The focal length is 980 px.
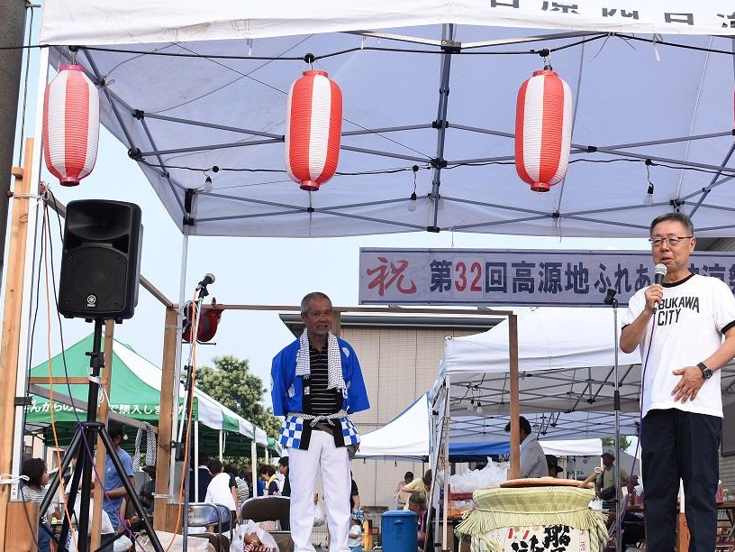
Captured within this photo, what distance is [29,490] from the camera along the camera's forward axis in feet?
22.7

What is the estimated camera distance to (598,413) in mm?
19795

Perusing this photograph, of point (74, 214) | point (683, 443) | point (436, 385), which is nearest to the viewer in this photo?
point (683, 443)

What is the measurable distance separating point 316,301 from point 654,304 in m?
2.58

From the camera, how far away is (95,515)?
6.13 m

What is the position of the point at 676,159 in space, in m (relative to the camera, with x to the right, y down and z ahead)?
(2.85, -1.08, 8.92)

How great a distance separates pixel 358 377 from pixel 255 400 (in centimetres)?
4371

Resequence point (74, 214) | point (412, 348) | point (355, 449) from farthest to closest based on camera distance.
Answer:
point (412, 348) → point (355, 449) → point (74, 214)

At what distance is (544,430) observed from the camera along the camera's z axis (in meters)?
21.7

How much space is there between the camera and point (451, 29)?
6.65m

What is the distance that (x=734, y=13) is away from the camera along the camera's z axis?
17.0 feet

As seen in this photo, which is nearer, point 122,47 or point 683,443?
point 683,443

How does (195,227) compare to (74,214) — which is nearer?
(74,214)

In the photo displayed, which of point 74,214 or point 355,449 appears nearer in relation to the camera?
point 74,214

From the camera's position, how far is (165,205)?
922 cm

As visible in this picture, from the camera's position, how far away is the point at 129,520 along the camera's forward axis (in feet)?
30.4

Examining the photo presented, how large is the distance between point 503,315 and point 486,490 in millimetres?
3742

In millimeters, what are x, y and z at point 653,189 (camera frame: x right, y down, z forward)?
(2804, -844, 9458)

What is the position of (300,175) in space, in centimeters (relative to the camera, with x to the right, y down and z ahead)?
(-40, -61, 591)

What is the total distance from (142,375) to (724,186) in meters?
9.28

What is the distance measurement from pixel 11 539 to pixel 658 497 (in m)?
3.15

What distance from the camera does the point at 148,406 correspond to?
1349cm

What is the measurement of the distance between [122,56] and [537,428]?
16145 mm
